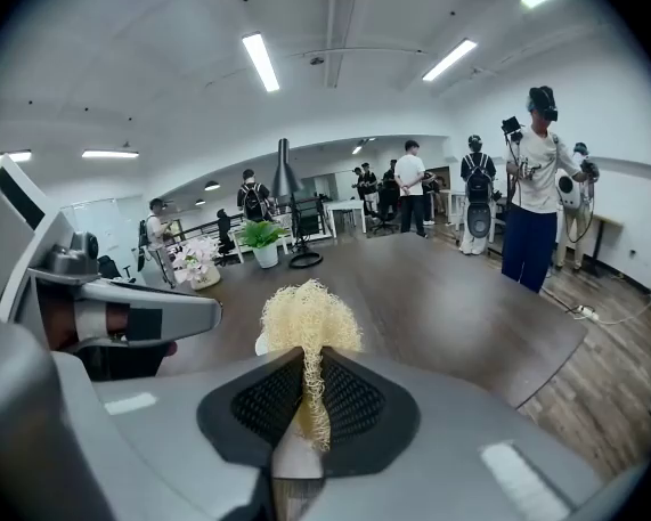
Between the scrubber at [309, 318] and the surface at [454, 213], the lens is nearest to the scrubber at [309, 318].
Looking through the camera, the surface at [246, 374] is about 0.06 meters away.
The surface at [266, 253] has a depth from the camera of 0.66 meters.
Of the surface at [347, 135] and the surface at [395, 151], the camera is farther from the surface at [395, 151].
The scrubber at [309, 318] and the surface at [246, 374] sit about 0.05 meters from each other.
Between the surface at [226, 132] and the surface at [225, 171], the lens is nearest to the surface at [226, 132].
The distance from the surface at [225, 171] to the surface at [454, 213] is 5.26 meters.
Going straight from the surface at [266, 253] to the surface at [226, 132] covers 3.69 meters.
